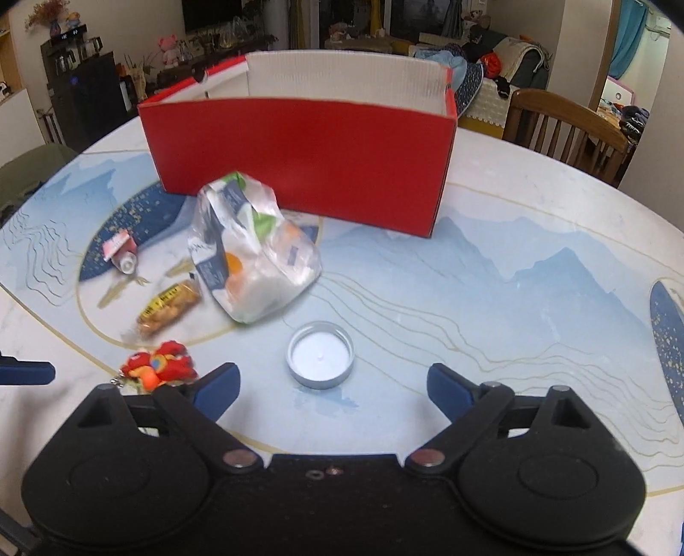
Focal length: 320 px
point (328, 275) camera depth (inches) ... 9.1
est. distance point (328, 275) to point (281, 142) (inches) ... 4.2
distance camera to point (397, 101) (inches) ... 13.7
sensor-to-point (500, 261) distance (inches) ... 9.6
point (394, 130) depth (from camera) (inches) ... 7.4
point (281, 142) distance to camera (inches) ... 8.7
